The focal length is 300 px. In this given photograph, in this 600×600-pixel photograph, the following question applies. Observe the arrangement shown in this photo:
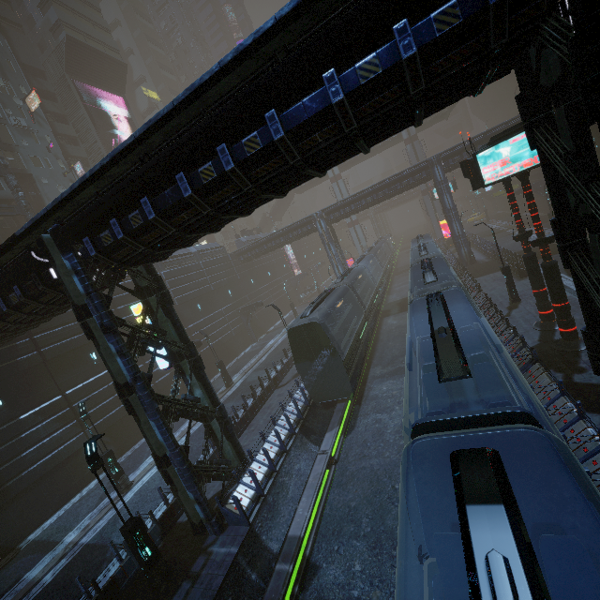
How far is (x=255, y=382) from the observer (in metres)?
24.8

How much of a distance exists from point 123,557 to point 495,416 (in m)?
15.0

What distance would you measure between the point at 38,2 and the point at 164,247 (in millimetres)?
54416

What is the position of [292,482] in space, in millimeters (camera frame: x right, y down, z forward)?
(-307, 7959, 13094)

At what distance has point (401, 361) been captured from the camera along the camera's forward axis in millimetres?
20531

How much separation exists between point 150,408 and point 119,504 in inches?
390

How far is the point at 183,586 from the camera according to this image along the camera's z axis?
31.7 feet

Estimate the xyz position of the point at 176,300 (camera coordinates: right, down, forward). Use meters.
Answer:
(-12.37, 0.05, 30.09)

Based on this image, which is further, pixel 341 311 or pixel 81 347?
pixel 81 347

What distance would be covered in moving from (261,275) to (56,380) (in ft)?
98.8

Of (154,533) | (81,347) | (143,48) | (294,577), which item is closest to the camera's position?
(294,577)

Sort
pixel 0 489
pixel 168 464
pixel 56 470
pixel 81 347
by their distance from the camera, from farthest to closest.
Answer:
pixel 81 347 > pixel 56 470 > pixel 0 489 > pixel 168 464

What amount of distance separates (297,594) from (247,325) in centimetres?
3080

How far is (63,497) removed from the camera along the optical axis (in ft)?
59.4

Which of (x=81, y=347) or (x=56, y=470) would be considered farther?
(x=81, y=347)

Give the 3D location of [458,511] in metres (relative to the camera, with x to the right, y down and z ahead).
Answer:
(1.75, 2.33, 3.30)

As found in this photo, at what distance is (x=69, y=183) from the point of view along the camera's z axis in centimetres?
3744

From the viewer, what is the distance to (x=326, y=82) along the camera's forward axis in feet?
18.5

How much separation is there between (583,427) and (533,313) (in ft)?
34.7

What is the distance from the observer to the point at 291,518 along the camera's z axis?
38.1 ft

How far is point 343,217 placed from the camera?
36.0 m

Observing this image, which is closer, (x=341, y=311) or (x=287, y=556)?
(x=287, y=556)

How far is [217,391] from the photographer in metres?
26.7
